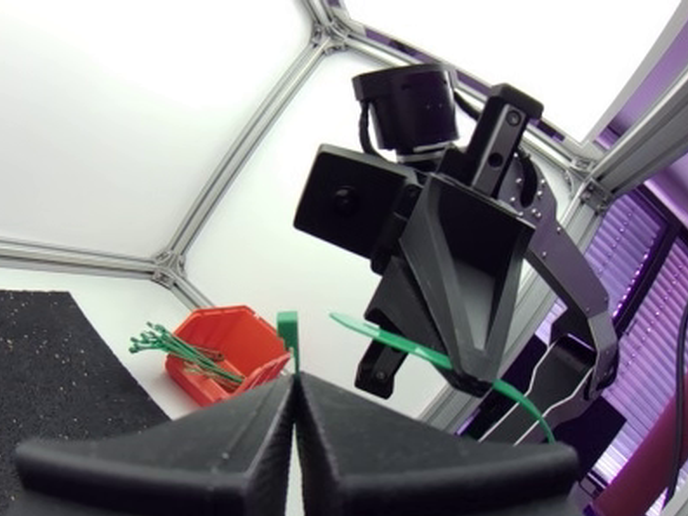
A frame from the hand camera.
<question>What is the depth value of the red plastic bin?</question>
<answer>About 77.8 cm</answer>
